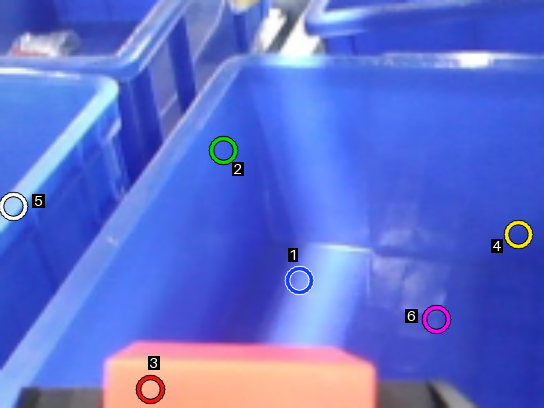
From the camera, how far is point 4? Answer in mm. Approx. 601 mm.
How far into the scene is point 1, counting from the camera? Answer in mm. Approx. 630 mm.
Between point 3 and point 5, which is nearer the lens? Point 3.
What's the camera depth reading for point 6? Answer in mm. Approx. 585 mm.
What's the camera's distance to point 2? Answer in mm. Approx. 558 mm.
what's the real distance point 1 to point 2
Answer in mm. Approx. 135 mm.
